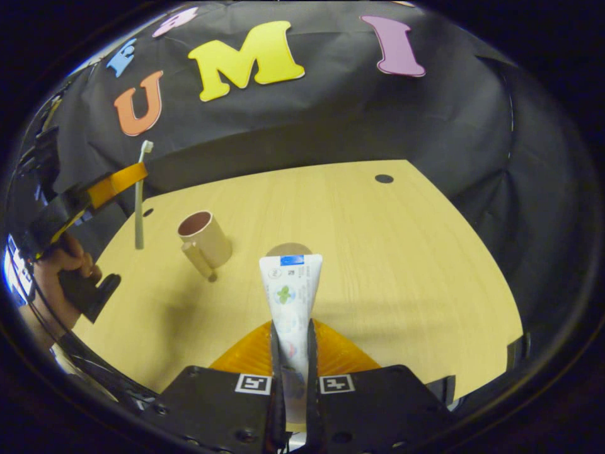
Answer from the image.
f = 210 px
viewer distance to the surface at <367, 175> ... 558 millimetres
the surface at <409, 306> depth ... 244 millimetres
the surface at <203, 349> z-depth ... 222 millimetres
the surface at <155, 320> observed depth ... 264 millimetres
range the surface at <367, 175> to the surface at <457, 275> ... 403 millimetres
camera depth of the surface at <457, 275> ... 264 millimetres
